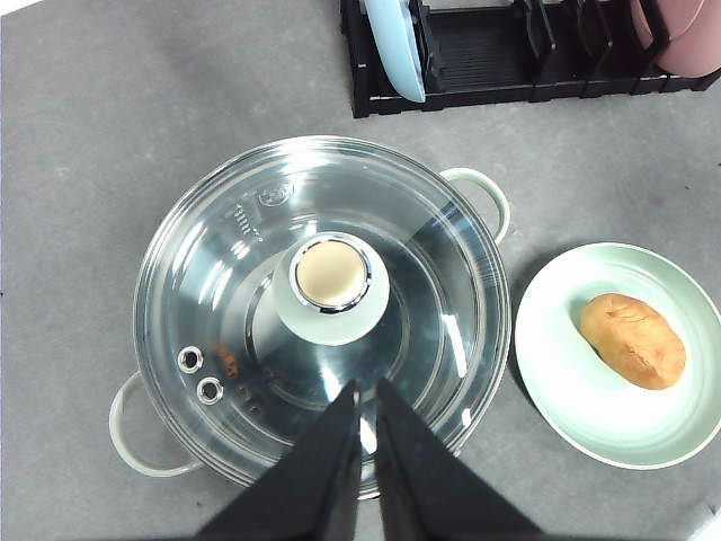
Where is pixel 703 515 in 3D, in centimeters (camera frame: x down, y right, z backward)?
(21.6, 28.8, -44.8)

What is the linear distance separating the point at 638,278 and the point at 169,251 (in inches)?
16.96

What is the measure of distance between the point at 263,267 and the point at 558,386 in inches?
11.34

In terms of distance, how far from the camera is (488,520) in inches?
2.79

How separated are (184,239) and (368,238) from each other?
0.158m

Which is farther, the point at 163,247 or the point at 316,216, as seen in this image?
the point at 316,216

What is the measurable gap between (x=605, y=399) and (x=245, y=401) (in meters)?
0.324

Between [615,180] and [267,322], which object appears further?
[615,180]

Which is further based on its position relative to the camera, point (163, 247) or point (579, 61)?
point (579, 61)

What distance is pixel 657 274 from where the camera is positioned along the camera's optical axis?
1.647ft

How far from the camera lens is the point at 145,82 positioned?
539mm

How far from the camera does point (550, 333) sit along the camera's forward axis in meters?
0.492

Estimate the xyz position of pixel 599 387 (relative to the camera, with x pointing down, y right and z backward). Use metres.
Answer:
(0.109, 0.209, -0.477)

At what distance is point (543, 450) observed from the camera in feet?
1.503

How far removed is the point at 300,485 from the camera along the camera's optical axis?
0.080 metres

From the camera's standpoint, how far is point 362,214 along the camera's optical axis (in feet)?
1.431

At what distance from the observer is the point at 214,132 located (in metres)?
0.527

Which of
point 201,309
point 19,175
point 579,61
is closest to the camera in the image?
point 201,309

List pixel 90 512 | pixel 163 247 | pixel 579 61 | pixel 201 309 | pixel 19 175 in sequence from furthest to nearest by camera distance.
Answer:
pixel 579 61 > pixel 19 175 > pixel 90 512 > pixel 201 309 > pixel 163 247

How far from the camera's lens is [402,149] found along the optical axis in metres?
0.537

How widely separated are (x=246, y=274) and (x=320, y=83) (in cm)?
25.2

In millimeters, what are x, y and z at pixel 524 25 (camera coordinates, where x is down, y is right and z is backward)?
(-271, 166, -570)

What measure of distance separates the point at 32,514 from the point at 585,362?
0.492 metres
